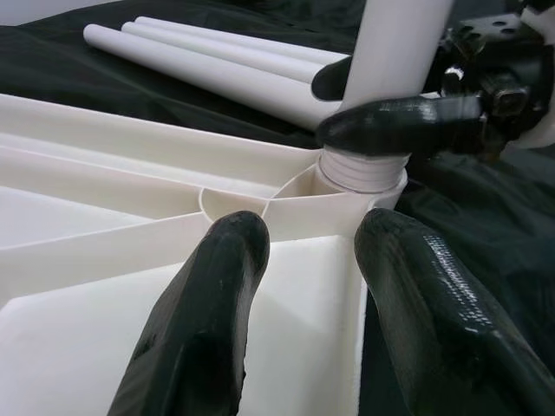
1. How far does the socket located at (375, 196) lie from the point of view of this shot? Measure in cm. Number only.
20.0
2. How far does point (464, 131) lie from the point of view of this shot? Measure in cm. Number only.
16.3
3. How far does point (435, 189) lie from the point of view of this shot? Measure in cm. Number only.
24.5
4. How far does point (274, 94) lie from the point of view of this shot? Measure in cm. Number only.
29.0
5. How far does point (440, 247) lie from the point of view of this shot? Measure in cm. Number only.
7.1
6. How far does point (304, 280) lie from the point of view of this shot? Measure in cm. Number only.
17.9
